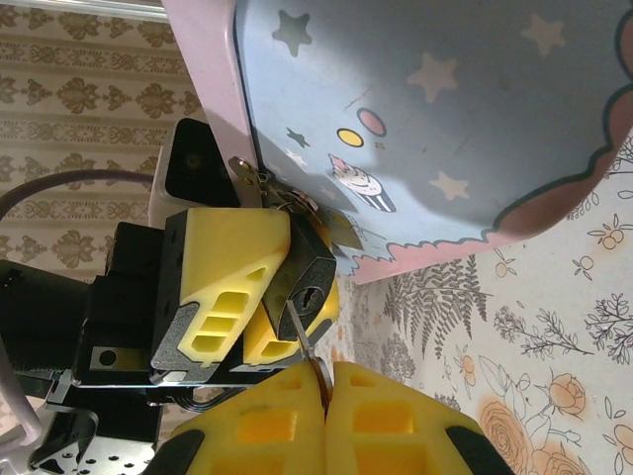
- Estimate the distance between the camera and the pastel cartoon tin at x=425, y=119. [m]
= 0.053
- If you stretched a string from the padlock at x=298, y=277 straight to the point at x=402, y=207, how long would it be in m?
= 0.039
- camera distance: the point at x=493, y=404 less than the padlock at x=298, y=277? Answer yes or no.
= no
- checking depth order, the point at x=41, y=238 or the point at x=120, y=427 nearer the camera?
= point at x=120, y=427
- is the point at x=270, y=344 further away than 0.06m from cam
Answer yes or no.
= yes
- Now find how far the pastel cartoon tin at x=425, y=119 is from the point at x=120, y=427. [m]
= 0.267
